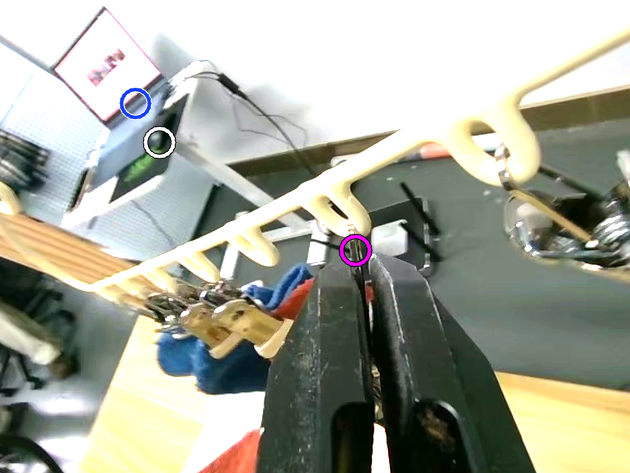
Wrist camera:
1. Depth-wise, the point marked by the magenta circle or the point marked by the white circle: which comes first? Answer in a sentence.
The point marked by the magenta circle is nearer.
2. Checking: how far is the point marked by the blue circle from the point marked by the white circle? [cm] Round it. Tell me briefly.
Just about 32 centimetres.
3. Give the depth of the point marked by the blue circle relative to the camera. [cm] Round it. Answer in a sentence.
It's 125 centimetres away.
